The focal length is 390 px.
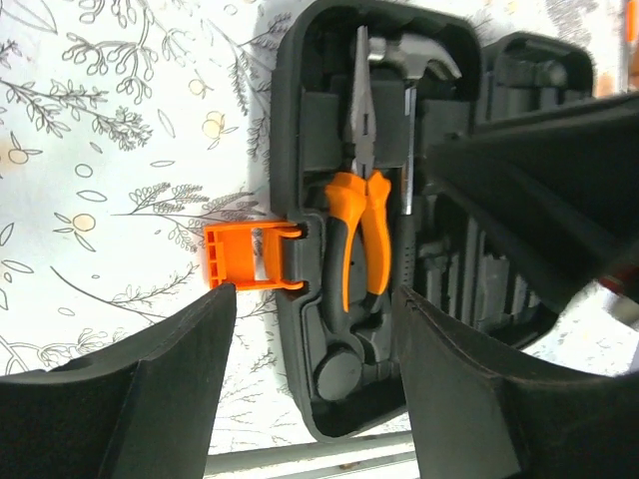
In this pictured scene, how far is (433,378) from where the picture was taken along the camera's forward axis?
9.7 centimetres

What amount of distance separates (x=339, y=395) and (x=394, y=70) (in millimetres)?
202

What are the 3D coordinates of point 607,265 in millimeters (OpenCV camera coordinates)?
(87, 6, 117)

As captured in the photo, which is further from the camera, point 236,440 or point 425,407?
point 236,440

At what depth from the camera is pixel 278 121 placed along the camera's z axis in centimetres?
18.1

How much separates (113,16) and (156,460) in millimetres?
171

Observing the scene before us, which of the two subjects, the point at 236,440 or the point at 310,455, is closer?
the point at 236,440

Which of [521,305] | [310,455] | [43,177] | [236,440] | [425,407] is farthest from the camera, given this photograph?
[521,305]

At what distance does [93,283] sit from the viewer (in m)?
0.178

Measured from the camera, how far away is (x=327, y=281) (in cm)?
20.9

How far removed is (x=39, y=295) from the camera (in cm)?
16.7

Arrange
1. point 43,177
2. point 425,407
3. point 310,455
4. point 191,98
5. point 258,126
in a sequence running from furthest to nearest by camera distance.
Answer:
point 310,455, point 258,126, point 191,98, point 43,177, point 425,407

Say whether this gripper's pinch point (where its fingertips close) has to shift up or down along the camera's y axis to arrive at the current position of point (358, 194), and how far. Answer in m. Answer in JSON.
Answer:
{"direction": "up", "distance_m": 0.045}

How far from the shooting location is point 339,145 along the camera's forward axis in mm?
204

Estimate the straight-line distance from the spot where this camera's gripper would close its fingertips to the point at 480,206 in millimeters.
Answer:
74

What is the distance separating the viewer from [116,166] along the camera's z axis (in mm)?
173

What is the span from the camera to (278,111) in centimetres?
18.0

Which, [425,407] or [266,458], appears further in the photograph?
[266,458]

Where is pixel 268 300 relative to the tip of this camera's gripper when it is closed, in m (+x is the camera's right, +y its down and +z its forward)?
(-0.028, 0.015, 0.082)

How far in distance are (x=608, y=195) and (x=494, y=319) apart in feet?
0.787

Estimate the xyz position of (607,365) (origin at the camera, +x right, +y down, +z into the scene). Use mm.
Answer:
(430, 182, 576)

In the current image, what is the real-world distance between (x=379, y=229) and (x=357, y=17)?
11.4 cm

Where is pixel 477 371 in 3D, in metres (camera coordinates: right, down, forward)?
(0.029, 0.024, 0.071)

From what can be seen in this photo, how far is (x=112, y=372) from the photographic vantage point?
6.8 cm

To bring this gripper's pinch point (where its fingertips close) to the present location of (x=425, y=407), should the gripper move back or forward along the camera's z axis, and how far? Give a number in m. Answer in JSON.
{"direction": "back", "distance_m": 0.045}

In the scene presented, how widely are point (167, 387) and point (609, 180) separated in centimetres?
13.6

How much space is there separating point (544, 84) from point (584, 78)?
3.2cm
